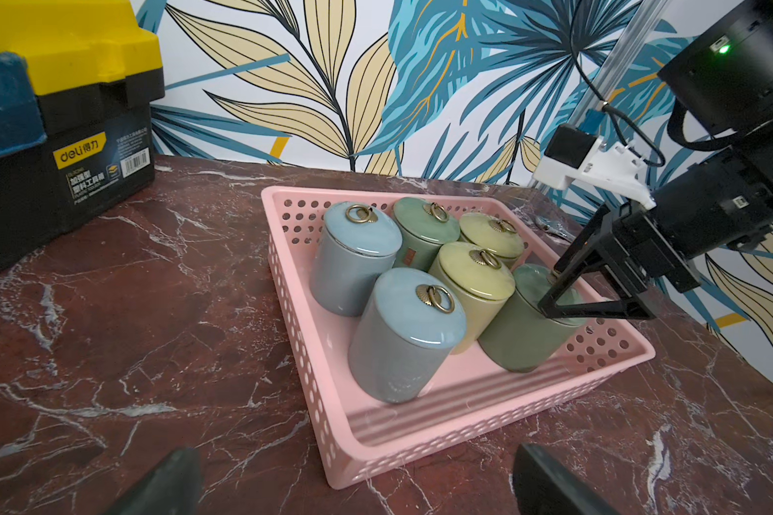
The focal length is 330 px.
**Q: lateral offset of the light blue tea canister at pixel column 410, row 329 from the end effector's fingertips. Report lengths in cm.**
Right: 4.1cm.

**alignment move for the yellow toolbox at pixel column 23, row 81? Report lengths in cm.**
Left: 23.0cm; up: 9.5cm.

**Estimate the straight-line distance from the gripper tips to the pink basket at pixel column 377, row 431. Report lengths in cm.**
About 19.6cm.

**how far in front of the tool tip is the yellow toolbox at pixel column 23, row 81, along the approach
Report lengths in cm.**
About 19.7cm.

